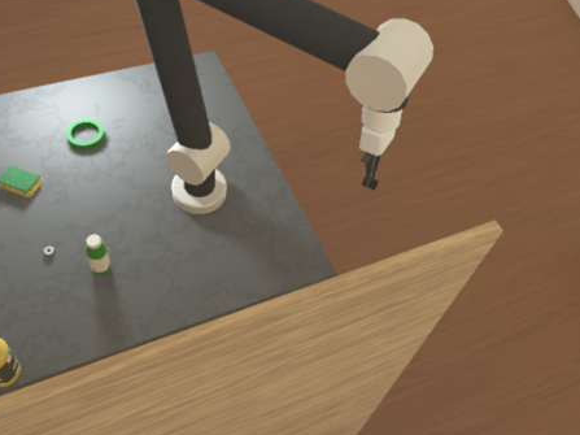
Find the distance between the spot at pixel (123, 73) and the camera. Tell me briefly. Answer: 6 feet, roughly.
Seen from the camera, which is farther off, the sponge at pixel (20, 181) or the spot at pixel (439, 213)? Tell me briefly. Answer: The spot at pixel (439, 213) is further.
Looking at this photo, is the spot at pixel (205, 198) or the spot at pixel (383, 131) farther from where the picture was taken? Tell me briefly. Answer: The spot at pixel (205, 198).
